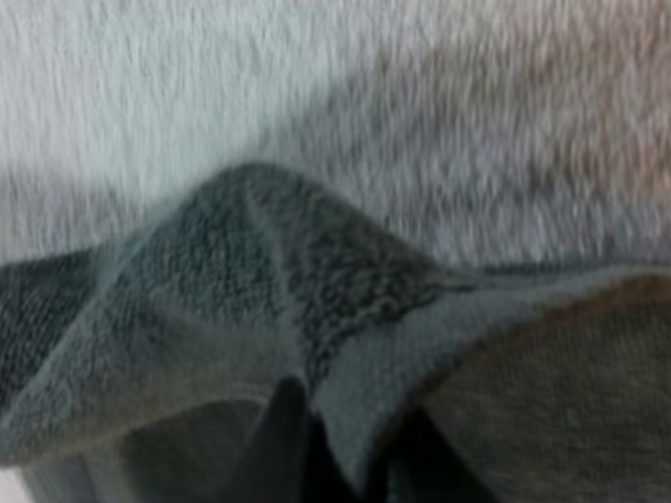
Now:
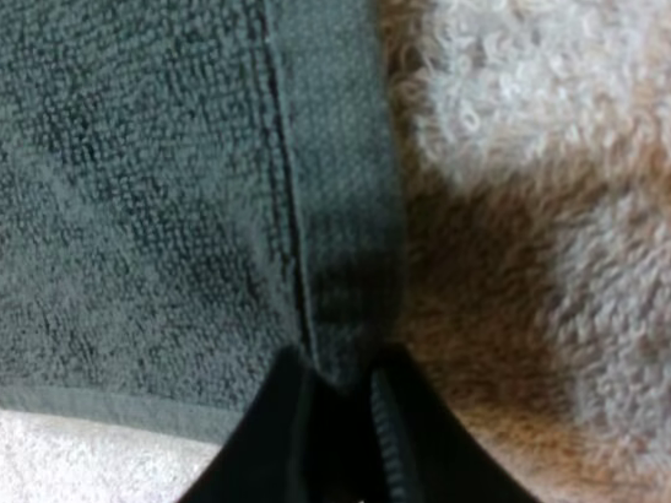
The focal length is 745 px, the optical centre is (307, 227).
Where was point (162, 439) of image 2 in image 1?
out of view
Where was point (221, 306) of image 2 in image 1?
out of view
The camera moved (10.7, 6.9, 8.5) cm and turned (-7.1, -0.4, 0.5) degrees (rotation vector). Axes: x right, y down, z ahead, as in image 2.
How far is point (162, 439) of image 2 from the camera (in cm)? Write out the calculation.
In image 1: out of view, so can't triangulate
Depth ≈ 16.7 cm
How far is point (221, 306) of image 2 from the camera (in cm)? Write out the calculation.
In image 1: out of view, so can't triangulate
Depth ≈ 13.8 cm
